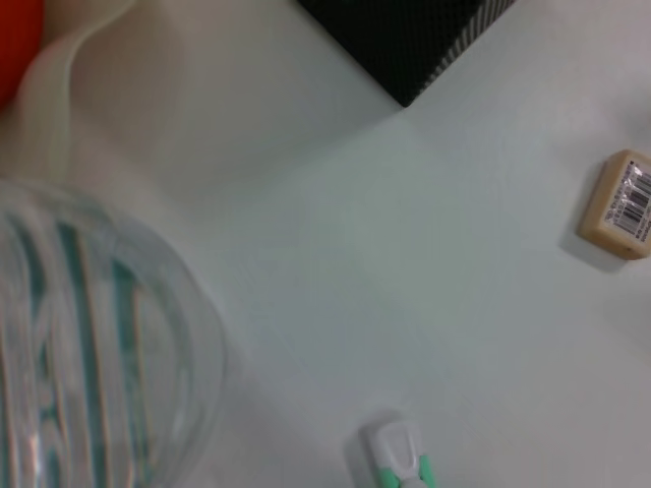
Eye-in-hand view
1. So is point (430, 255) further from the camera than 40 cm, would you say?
Nope.
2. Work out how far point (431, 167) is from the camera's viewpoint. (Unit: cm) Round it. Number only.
22
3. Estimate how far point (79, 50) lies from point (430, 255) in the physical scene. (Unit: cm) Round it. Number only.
14
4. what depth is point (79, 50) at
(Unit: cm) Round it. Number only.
21
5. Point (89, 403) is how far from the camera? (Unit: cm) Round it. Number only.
18
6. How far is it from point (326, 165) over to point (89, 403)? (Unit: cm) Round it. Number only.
11
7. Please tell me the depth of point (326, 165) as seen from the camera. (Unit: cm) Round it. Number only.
22
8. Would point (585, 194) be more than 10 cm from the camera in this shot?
Yep.
